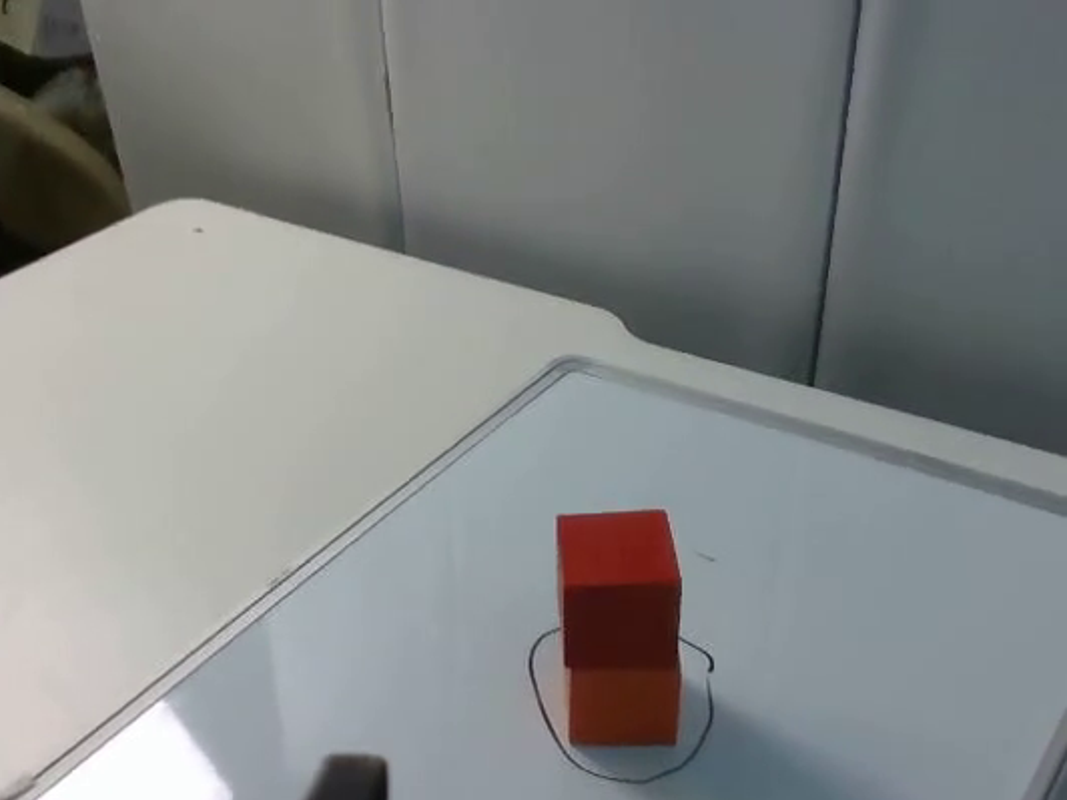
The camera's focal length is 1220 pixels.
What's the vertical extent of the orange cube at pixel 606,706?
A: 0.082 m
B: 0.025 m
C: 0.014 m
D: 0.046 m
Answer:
D
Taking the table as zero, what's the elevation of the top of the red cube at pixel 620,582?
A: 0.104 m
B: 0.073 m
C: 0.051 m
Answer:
A
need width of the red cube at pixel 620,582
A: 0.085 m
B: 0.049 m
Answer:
B
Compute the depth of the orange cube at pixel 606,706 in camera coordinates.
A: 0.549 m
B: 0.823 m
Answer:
A
